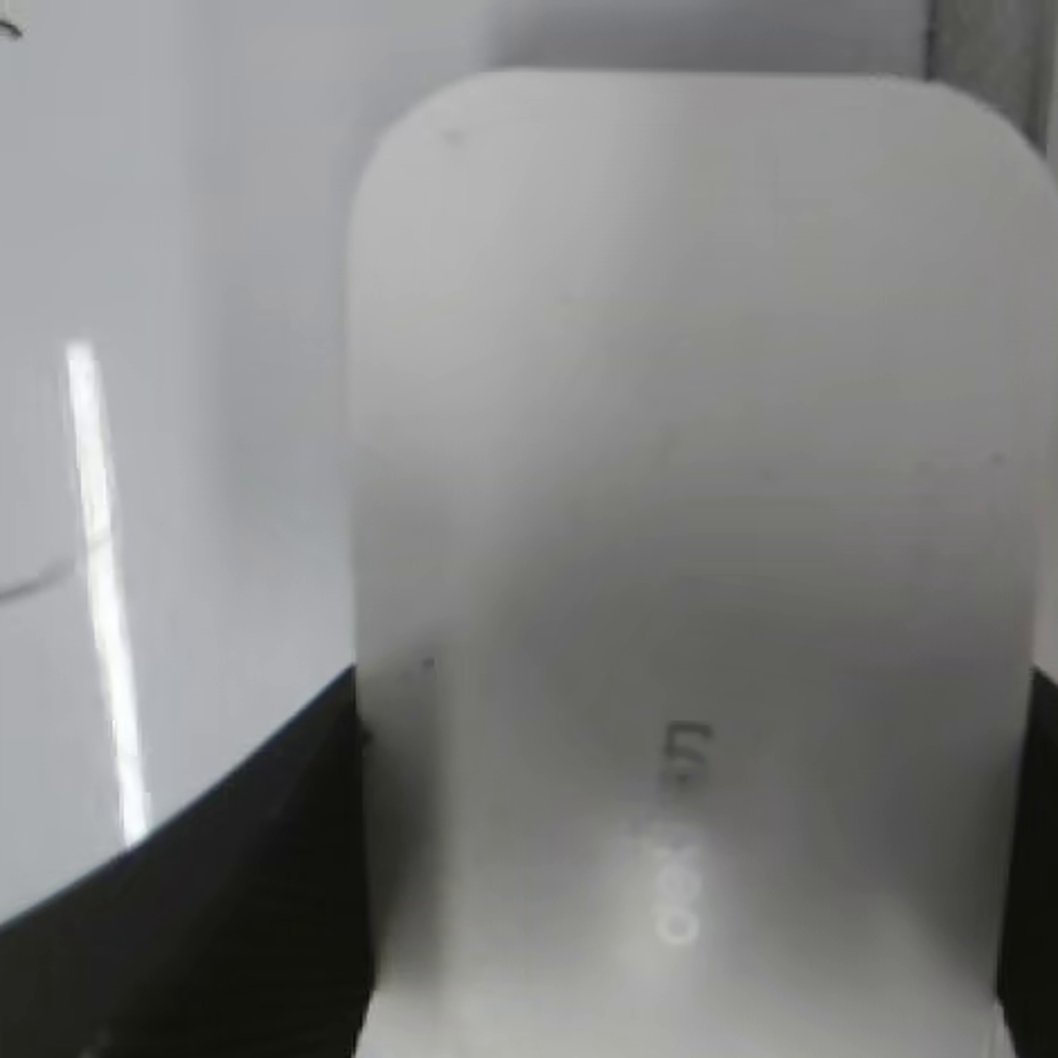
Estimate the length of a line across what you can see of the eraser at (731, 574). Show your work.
True span ≈ 5.8 cm
Edge pixels: (356, 574), (1034, 574)
Apparent span = 1034 − 356 = 678 px
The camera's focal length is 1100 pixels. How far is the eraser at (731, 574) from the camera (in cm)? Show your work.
Depth = focal length × true span ÷ apparent span = 1100 × 5.8 ÷ 678 = 9.4 cm
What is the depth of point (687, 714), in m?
0.10
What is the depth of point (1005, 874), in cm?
10.2
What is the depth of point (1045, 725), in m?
0.10
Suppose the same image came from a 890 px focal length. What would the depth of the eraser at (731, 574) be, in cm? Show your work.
Depth = focal length × true span ÷ apparent span = 890 × 5.8 ÷ 678 = 7.6 cm
